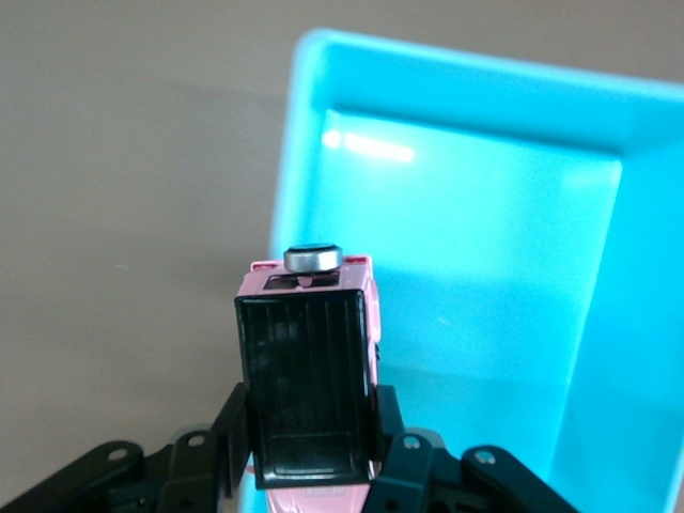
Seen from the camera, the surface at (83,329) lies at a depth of 32.3 cm.
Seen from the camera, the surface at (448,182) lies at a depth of 30.7 cm.
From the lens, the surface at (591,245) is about 31.4 cm away.
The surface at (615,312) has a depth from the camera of 29.2 cm.
